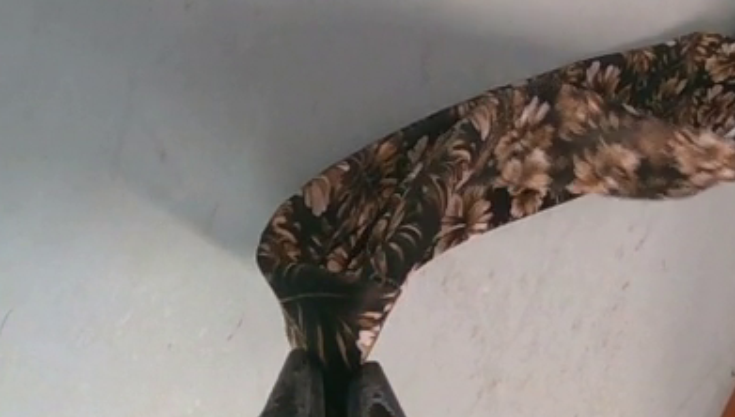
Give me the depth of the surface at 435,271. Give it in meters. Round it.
0.25 meters.

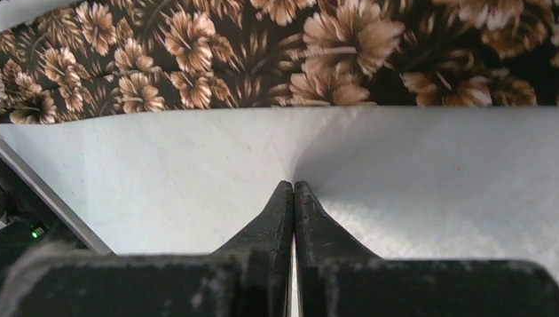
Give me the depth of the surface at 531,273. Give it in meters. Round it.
0.03 meters.

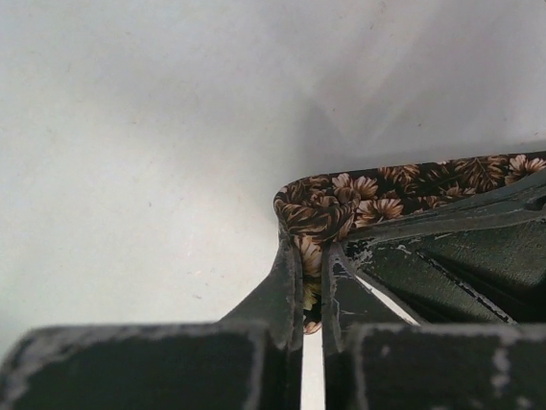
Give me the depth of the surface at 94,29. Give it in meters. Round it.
0.16 meters.

